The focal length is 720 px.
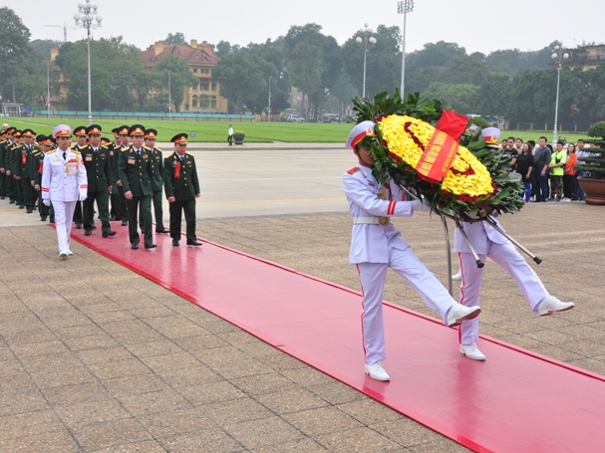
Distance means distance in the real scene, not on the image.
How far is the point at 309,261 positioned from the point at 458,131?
5352mm

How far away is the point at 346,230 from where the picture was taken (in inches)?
536

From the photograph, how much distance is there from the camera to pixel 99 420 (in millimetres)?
4895

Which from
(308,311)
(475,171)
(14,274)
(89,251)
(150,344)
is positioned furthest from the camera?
(89,251)

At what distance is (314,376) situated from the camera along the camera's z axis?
19.0 feet

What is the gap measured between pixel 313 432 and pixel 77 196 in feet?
23.6

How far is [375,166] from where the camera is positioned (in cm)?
539

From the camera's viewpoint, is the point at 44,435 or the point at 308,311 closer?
the point at 44,435

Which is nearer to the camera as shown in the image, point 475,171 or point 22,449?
point 22,449

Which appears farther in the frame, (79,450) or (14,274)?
(14,274)

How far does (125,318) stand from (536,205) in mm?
13399

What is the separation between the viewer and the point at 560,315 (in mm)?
7867

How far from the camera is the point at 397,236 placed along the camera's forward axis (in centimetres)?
575

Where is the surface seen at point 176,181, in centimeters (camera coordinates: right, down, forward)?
(-198, -71, 1141)

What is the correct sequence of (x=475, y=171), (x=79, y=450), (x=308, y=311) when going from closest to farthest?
(x=79, y=450) → (x=475, y=171) → (x=308, y=311)

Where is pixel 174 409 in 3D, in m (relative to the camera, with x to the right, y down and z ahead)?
(-0.89, 1.29, 5.09)

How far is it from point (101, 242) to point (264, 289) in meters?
4.44

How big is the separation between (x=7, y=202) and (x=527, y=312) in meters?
13.8

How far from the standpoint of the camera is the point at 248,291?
8686 mm

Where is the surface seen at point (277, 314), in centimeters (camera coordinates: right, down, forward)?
(-26, 93, 769)

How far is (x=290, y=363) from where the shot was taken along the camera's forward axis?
6.10 metres

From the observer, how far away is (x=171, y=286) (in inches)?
349

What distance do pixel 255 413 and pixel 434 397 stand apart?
133 centimetres
